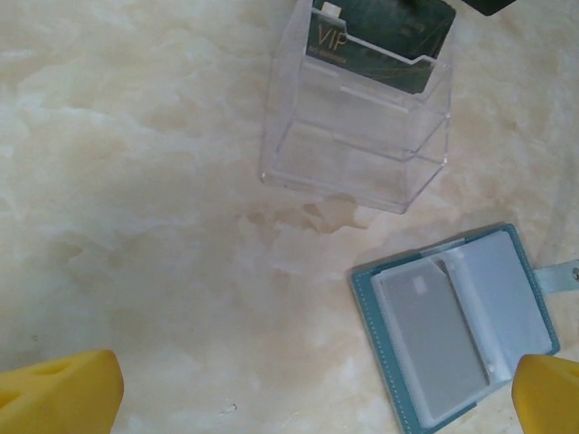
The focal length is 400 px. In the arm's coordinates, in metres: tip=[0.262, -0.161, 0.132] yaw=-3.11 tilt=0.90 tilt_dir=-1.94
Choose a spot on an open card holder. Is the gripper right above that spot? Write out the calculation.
Open card holder: at (455, 331)
Where the gripper would land: (210, 372)
Offset right in the image ≈ 0.151 m
Offset up in the image ≈ 0.026 m
Image right, in the arm's axes = (cos(yaw), sin(yaw)) = (cos(-3.11), sin(-3.11)) = (-1.000, -0.032)
Image up, in the arm's axes = (-sin(yaw), cos(yaw)) = (0.032, -1.000)
Move = offset right × image right + offset up × image up = 0.151 × (-1.000, -0.032) + 0.026 × (0.032, -1.000) = (-0.150, -0.031) m
Target = tip + move = (0.262, -0.161) + (-0.150, -0.031) = (0.112, -0.192) m
Distance to move = √((-0.150)² + (-0.031)²) = 0.153 m
Lined up (within 0.02 m)? 0.153 ≥ 0.02, so no
